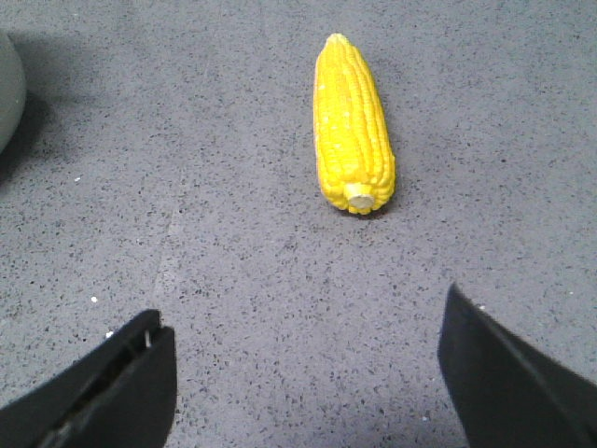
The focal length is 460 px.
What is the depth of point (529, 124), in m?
0.356
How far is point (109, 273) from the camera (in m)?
0.300
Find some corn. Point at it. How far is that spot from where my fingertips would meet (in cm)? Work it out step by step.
Where the fingertips would meet: pixel (307, 339), depth ≈ 11.7 cm
Corn: pixel (355, 158), depth ≈ 28.5 cm
Ahead = object depth - fingertip depth = 28.5 - 11.7 = 16.8 cm
Right of the fingertips ≈ 3.4 cm
Down from the fingertips ≈ -6.6 cm
Straight-line distance = √(ahead² + right² + down²) = √(16.8² + 3.4² + (-6.6)²) = 18.4 cm
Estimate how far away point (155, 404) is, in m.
0.103
